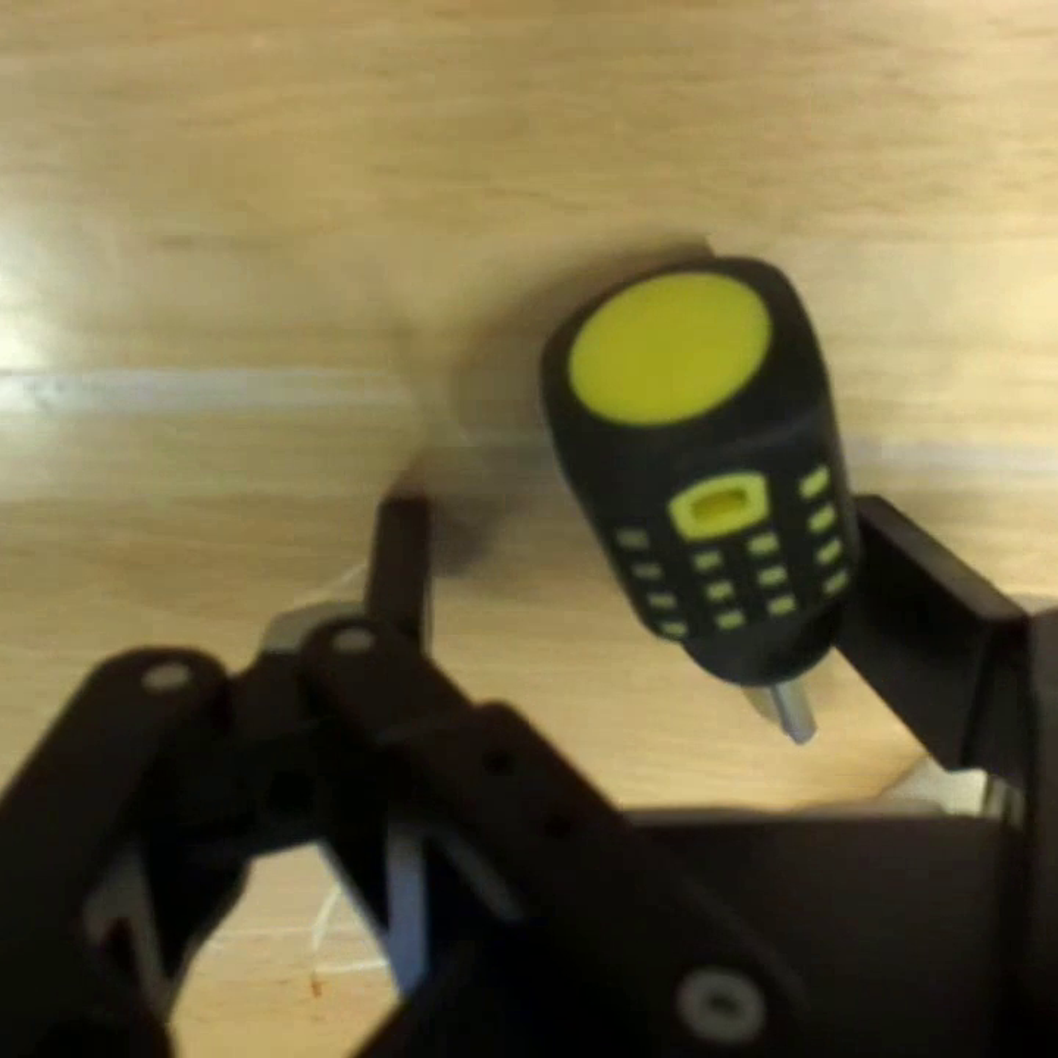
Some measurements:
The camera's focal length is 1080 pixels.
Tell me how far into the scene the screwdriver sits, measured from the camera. roughly 12.4 centimetres
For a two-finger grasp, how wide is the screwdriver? roughly 3.1 centimetres
